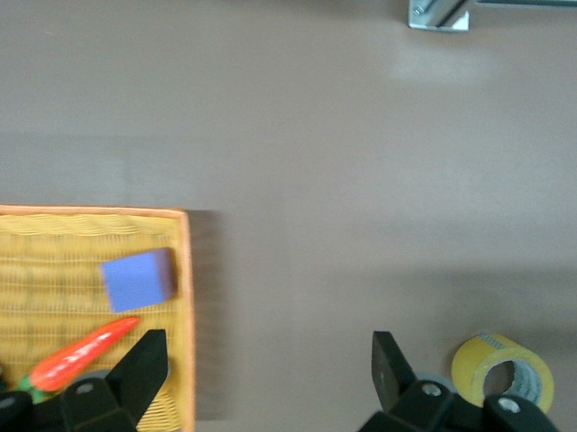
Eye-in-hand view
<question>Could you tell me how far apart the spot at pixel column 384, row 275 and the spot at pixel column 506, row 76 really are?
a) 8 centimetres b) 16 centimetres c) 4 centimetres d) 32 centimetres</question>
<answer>d) 32 centimetres</answer>
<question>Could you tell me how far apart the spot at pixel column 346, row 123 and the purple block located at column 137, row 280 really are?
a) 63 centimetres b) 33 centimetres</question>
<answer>b) 33 centimetres</answer>
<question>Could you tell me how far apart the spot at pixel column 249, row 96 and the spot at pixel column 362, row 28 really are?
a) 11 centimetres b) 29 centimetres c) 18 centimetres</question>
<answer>c) 18 centimetres</answer>
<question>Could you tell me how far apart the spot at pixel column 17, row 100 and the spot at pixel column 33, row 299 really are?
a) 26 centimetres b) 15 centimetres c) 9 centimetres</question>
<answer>a) 26 centimetres</answer>
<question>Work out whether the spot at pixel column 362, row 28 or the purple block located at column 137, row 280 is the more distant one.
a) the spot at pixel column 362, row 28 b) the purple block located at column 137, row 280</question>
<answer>a) the spot at pixel column 362, row 28</answer>
